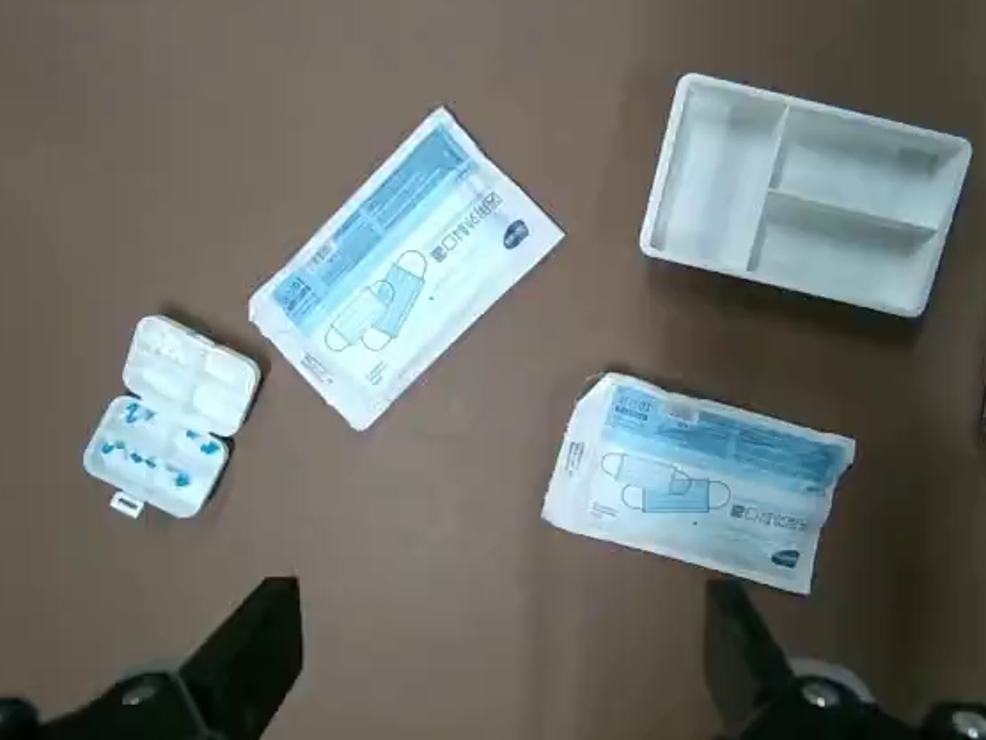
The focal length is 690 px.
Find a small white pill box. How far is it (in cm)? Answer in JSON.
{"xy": [156, 446], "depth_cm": 60.2}
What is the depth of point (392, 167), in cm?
57.3
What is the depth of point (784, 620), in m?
0.617
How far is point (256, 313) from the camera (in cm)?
59.2
